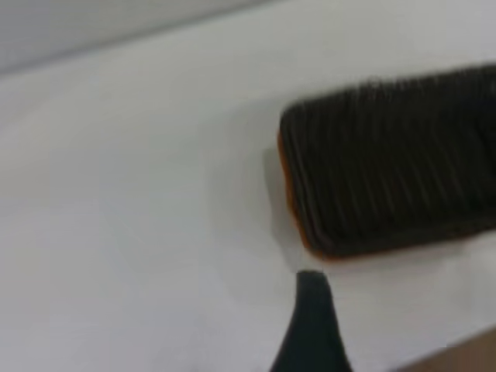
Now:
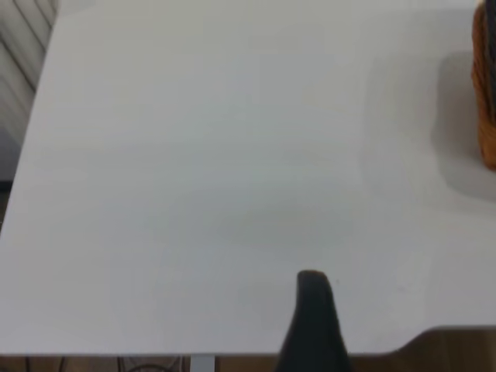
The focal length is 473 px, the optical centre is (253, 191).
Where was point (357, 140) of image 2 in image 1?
[211, 262]
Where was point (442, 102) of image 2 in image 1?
[271, 201]
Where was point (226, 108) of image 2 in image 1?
[82, 268]
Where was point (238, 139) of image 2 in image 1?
[103, 298]
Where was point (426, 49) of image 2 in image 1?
[245, 151]
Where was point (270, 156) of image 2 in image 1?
[139, 305]
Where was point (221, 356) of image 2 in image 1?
out of view
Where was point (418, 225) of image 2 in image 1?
[281, 327]
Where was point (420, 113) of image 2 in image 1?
[256, 217]
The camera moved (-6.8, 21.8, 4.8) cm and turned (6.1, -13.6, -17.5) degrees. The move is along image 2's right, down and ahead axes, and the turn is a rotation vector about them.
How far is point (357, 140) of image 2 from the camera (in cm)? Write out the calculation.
In image 1: (211, 262)
Lens distortion: small
With the camera's turn undone = (211, 262) rotated by (-6.1, 13.6, 17.5) degrees = (295, 315)
Parallax in y = 315 − 140 = 175 px
Pixels from centre = 315 − 191 = 124 px
Depth = (focal length × move down − pixels from centre × move ahead) ÷ parallax = (473 × 21.8 − 124 × 4.8) ÷ 175 = (10311.4 − 595.2) ÷ 175 = 9716.2 ÷ 175 = 55.5 cm
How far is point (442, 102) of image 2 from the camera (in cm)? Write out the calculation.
In image 1: (271, 201)
Lens distortion: small
With the camera's turn undone = (271, 201) rotated by (-6.1, 13.6, 17.5) degrees = (374, 275)
Parallax in y = 275 − 102 = 173 px
Pixels from centre = 275 − 191 = 84 px
Depth = (focal length × move down − pixels from centre × move ahead) ÷ parallax = (473 × 21.8 − 84 × 4.8) ÷ 173 = (10311.4 − 403.2) ÷ 173 = 9908.2 ÷ 173 = 57.3 cm
